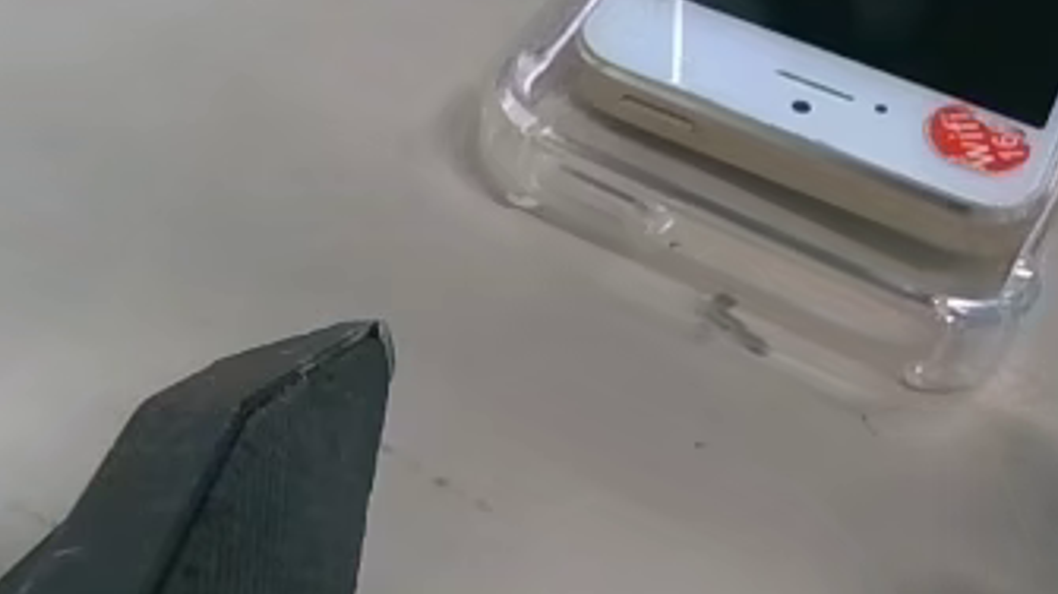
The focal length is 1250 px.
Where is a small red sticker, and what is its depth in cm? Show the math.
Pixel: (964, 137)
Opposite edges: (929, 119), (1023, 163)
Size in the image = sqrt((1023 - 929)^2 + (163 - 119)^2) = 104 px
True size ≈ 1.1 cm
Depth = focal length * true size / size in the image = 1250 * 1.1 / 104 = 13.2 cm
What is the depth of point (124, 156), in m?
0.127
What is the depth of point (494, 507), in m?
0.107
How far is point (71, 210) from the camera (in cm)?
12.1
